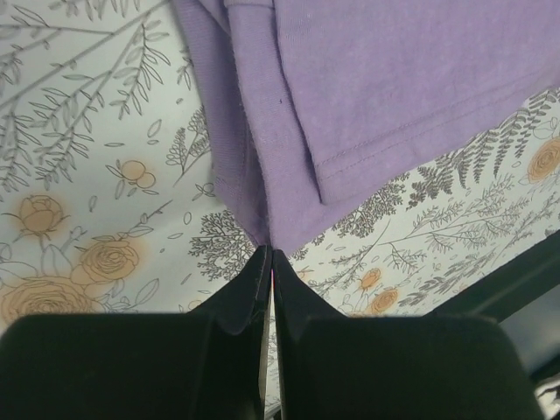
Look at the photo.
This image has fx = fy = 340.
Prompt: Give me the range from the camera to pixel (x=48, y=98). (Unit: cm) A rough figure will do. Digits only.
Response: 13

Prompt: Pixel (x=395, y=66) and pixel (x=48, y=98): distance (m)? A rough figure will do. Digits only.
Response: 0.15

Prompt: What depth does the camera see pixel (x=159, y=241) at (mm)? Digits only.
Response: 181

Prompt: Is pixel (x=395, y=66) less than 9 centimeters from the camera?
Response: Nope

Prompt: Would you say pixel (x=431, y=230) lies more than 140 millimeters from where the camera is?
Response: Yep

